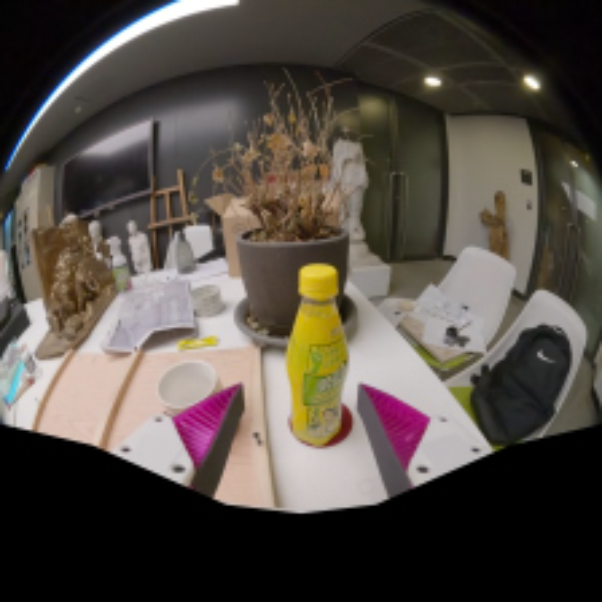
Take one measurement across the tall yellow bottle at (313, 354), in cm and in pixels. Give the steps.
Real size ≈ 5.4 cm
Endpoints: (288, 354), (348, 354)
Size in pixels = 348 - 288 = 60 px
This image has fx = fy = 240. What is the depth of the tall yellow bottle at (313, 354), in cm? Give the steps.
Depth = focal length × real size / size in pixels = 240 × 5.4 / 60 = 21.6 cm
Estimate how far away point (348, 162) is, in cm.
184.3
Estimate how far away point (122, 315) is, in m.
0.560
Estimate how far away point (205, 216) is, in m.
2.058
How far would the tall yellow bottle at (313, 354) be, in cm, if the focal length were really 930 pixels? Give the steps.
Depth = focal length × real size / size in pixels = 930 × 5.4 / 60 = 83.7 cm
